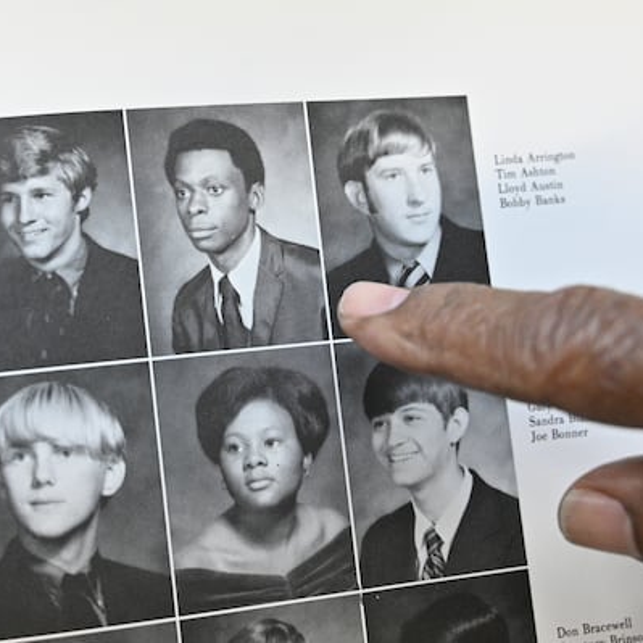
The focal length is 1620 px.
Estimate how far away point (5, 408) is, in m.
0.302
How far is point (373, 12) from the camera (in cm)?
31.9
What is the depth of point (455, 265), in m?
0.316
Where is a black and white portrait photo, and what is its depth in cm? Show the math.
Pixel: (255, 479)
Endpoints: (242, 353), (265, 601)
Apparent size = sqrt((265 - 242)^2 + (601 - 353)^2) = 249 px
Physical size: about 4.7 cm
Depth = focal length * physical size / apparent size = 1620 * 4.7 / 249 = 30.6 cm
